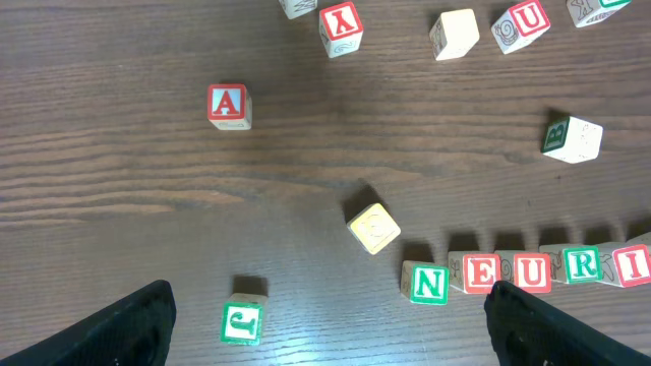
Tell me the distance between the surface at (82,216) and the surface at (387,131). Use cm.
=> Approx. 27 cm
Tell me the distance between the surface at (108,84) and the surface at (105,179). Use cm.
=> Approx. 9 cm
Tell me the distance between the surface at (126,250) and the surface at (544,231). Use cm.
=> Approx. 37 cm
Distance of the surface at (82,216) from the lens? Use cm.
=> Approx. 28 cm
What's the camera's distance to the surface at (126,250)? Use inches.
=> Approx. 11 in
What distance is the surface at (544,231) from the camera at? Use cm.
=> Approx. 30 cm
